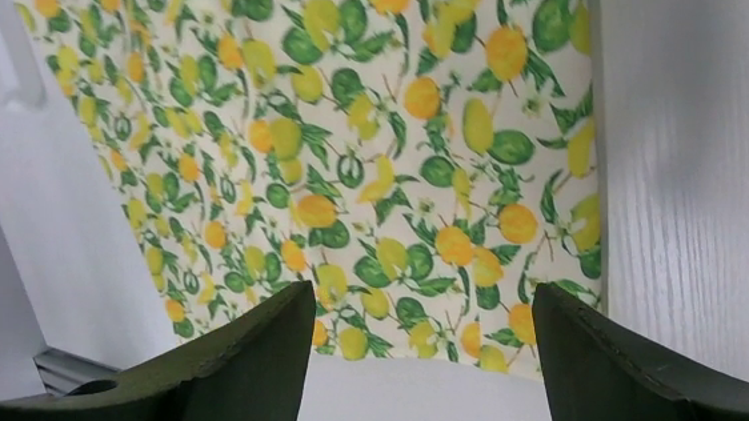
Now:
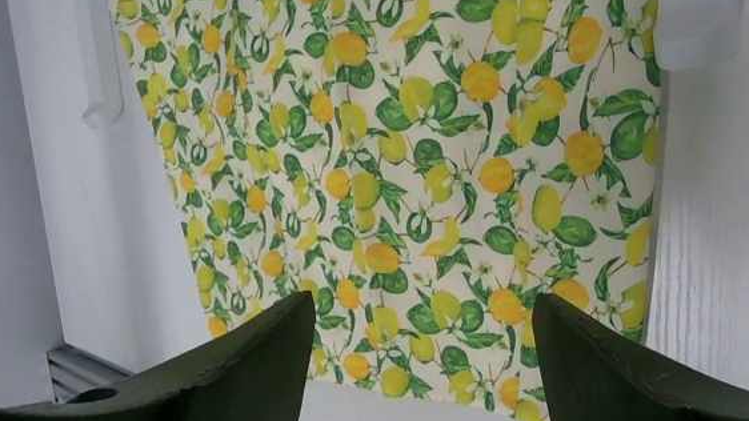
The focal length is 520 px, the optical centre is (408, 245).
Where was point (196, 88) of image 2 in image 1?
[106, 55]
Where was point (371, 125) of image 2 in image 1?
[279, 63]
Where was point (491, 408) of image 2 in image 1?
[454, 359]
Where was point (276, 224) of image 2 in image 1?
[212, 191]
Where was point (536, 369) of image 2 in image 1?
[495, 313]
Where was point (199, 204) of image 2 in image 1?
[134, 182]
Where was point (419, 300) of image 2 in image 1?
[363, 252]
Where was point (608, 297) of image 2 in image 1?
[557, 218]
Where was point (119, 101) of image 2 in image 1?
[38, 85]
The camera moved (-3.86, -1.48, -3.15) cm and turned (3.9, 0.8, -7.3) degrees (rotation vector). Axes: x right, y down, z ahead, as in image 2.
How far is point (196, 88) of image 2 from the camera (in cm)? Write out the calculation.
Same point in image 1: (106, 55)
Lens distortion: small
Without the rotation = (106, 55) rotated by (-3.9, -0.8, 7.3) degrees = (128, 57)
Parallax in x = 128 - 196 = -68 px
Pixels from centre = 128 - 408 = -280 px
Depth = (focal length * move right - pixels from centre * move ahead) / parallax = (520 * (-3.86) - (-280) * (-3.15)) / (-68) = (-2007.2 - 882) / (-68) = -2889.2 / (-68) = 42.5 cm
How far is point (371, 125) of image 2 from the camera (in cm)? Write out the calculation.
Same point in image 1: (279, 63)
Lens distortion: small
Without the rotation = (279, 63) rotated by (-3.9, -0.8, 7.3) degrees = (296, 86)
Parallax in x = 296 - 371 = -75 px
Pixels from centre = 296 - 408 = -112 px
Depth = (focal length * move right - pixels from centre * move ahead) / parallax = (520 * (-3.86) - (-112) * (-3.15)) / (-75) = (-2007.2 - 352.8) / (-75) = -2360 / (-75) = 31.5 cm
